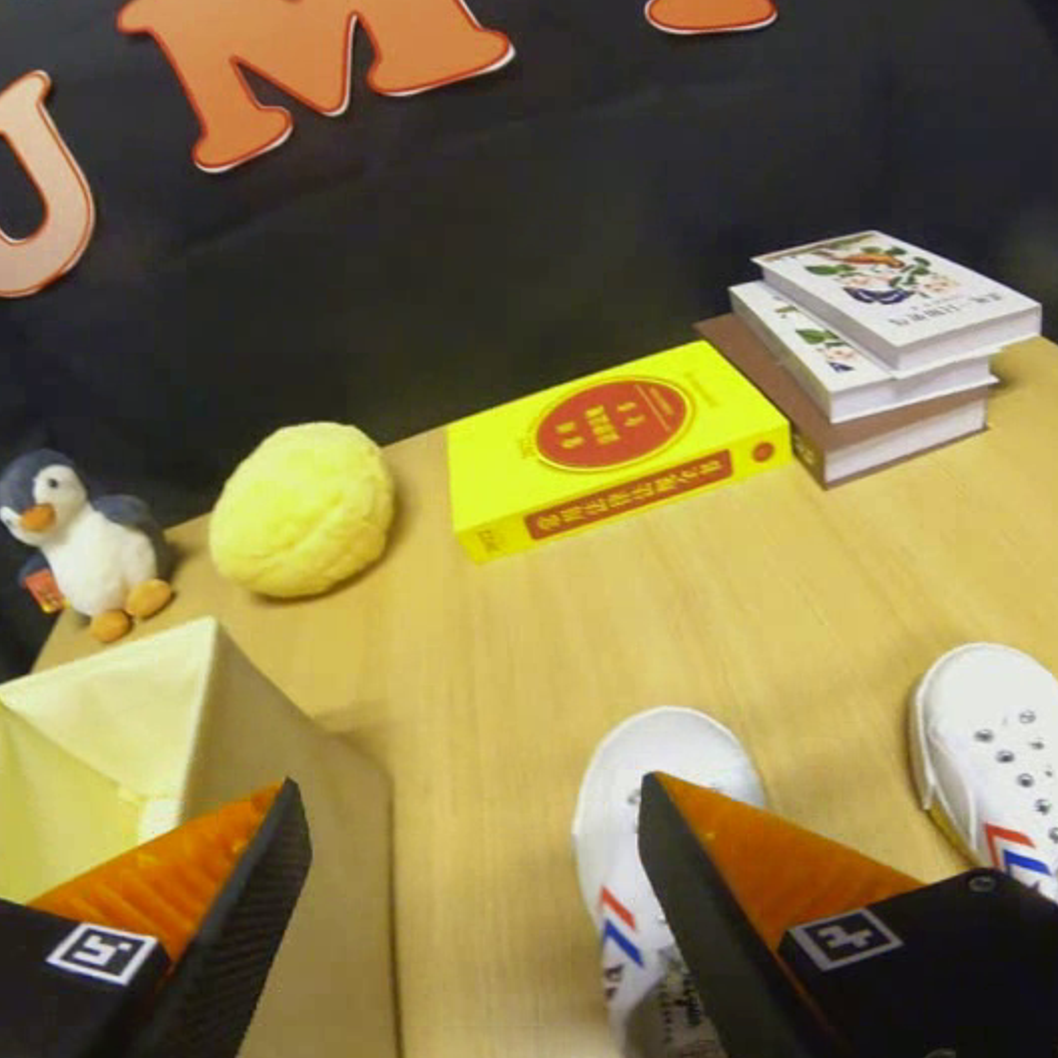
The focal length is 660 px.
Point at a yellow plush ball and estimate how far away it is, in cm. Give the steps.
Location: (305, 509)
Edges: (215, 509), (393, 509)
Apparent size = 393 - 215 = 178 px
True size ~ 15.0 cm
Distance from the camera = focal length * true size / apparent size = 660 * 15.0 / 178 = 55.6 cm
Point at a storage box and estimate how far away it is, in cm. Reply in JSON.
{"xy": [127, 740], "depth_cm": 33.9}
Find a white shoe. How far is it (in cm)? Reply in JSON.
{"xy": [670, 740], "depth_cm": 27.7}
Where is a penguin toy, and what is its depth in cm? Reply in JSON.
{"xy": [91, 534], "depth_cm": 60.6}
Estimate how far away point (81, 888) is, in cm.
8.5
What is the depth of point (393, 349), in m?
0.765
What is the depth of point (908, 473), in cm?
41.3
